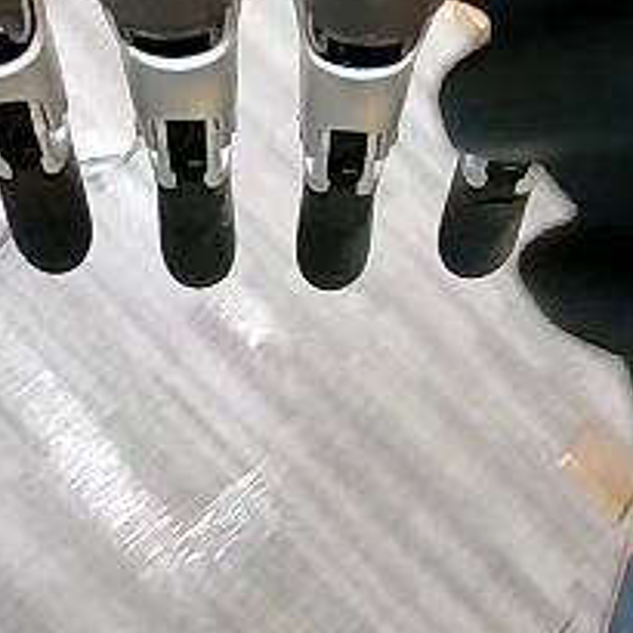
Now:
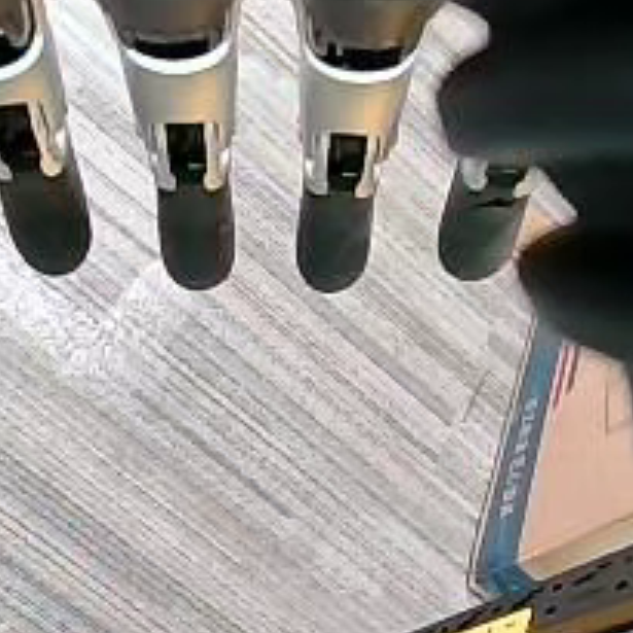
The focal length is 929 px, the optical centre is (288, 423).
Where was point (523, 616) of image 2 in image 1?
out of view
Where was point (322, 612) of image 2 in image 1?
out of view
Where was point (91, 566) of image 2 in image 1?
out of view
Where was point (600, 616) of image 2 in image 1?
out of view
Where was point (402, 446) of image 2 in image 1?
out of view
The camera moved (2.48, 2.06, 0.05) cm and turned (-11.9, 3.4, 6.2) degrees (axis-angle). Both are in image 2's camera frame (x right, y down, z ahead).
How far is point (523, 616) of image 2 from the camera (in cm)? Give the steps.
Match in image 1: out of view, so can't triangulate
Depth ≈ 59.9 cm
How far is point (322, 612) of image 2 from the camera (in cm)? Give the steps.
Match in image 1: out of view, so can't triangulate
Depth ≈ 74.8 cm
